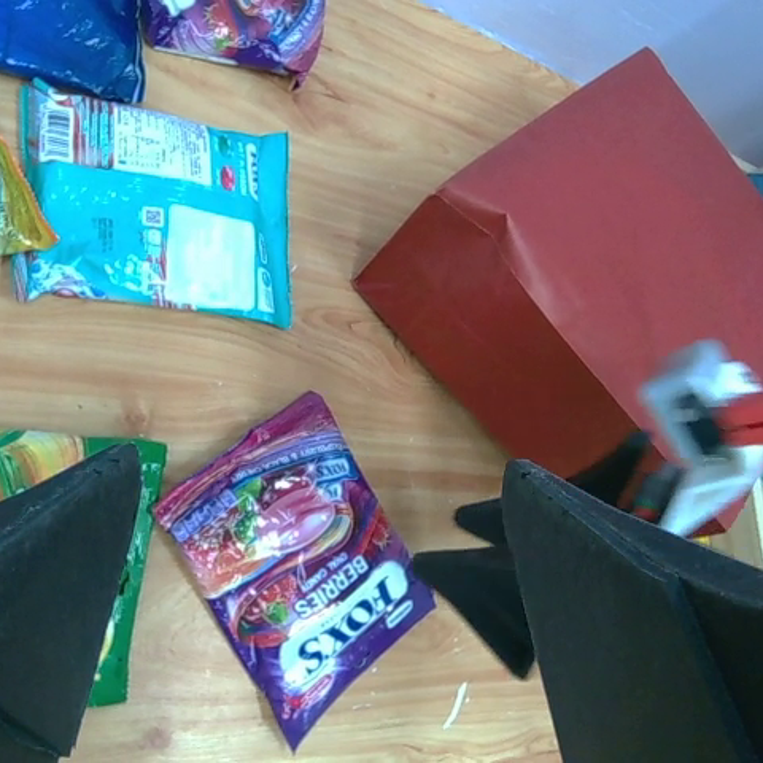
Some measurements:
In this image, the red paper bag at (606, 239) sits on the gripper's right.
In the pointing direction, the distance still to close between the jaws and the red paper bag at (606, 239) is 0.252 meters.
